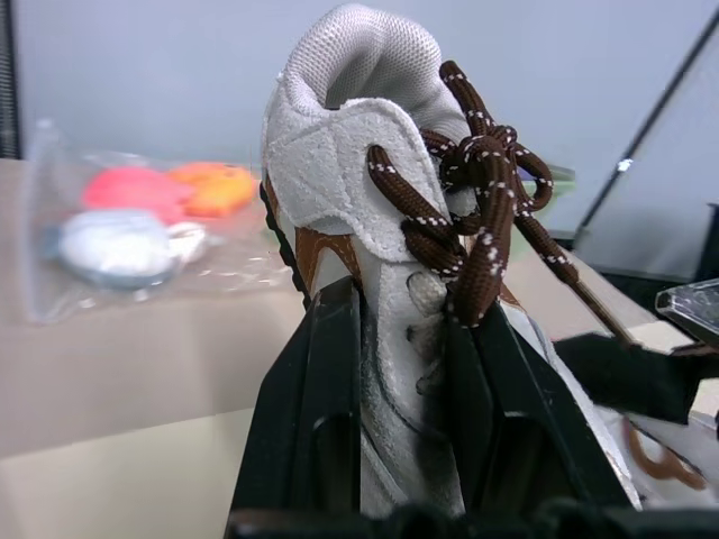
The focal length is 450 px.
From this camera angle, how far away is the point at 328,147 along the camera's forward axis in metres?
0.09

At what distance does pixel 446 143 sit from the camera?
93 mm

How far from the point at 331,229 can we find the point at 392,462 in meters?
0.05

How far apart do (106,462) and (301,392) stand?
0.25 metres

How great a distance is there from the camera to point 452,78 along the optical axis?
0.331 feet

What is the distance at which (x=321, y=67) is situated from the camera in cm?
9.8

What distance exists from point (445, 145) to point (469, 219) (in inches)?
0.76

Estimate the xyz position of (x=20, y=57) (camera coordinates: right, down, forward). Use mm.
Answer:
(-434, -274, 572)

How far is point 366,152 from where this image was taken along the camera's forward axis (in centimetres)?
8.4

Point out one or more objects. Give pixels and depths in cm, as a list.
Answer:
- shoe (371, 190): 8.3 cm

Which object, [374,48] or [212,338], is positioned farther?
[212,338]

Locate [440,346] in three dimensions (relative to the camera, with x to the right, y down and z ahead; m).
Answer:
(0.015, 0.014, 0.079)

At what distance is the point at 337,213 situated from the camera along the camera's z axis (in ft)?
0.29

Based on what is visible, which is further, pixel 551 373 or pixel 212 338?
pixel 212 338

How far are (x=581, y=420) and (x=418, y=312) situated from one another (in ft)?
0.10

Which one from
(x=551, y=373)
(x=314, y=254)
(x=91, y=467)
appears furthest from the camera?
(x=91, y=467)

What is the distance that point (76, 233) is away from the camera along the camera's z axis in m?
0.35

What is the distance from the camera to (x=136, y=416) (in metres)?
0.28
